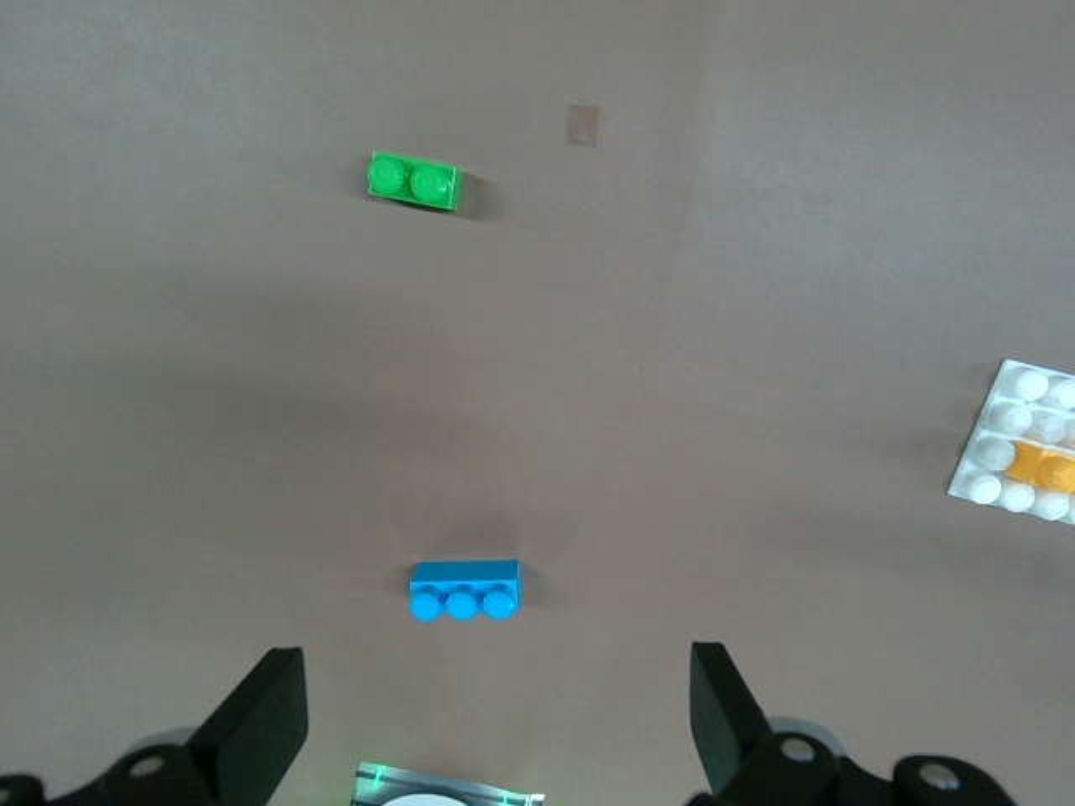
Physically, the block near column 467, row 588 is about 9.6 cm in length.
